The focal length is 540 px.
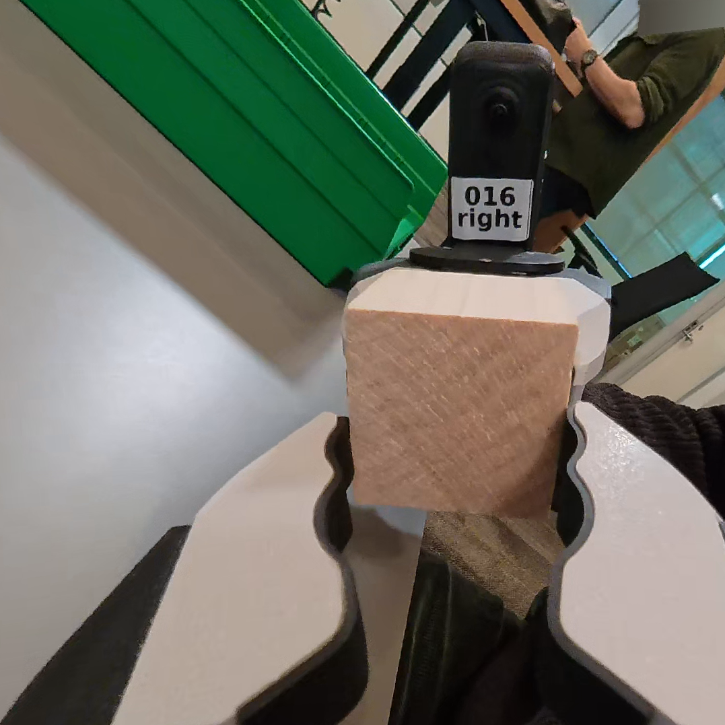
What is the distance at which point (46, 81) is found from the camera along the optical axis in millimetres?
381

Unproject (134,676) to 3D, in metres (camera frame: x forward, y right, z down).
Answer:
(0.068, -0.028, 0.040)

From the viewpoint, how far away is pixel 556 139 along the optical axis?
1.969 m

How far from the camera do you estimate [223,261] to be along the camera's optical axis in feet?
1.208

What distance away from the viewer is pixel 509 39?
1.637 meters

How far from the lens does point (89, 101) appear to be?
1.311 feet

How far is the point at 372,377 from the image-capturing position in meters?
0.122

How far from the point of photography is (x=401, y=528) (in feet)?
0.935

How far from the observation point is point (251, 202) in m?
0.435

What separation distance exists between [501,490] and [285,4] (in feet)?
1.861

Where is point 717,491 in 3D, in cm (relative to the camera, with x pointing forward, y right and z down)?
(36.8, 27.6, 10.0)

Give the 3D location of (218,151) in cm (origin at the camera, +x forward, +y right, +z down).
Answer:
(42.7, -9.0, -13.5)

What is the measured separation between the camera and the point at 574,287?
0.677ft
